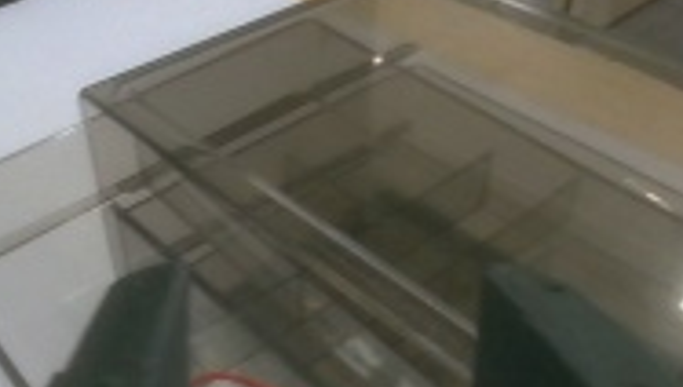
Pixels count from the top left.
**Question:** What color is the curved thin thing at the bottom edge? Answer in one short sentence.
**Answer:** It is red.

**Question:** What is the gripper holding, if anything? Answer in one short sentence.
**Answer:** The gripper doesn't appear to be holding anything.

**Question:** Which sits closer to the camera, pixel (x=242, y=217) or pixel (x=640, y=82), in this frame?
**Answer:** That would be pixel (x=242, y=217).

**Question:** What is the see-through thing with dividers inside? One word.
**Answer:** Organizer

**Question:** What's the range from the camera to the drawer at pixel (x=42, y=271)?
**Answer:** 22.2 centimetres or so.

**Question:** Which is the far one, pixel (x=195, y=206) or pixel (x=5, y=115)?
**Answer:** Probably pixel (x=5, y=115).

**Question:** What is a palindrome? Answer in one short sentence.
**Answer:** A palindrome is a word or phrase that reads the same forwards and backwards.

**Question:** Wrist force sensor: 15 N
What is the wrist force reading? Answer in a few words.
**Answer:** 15 N

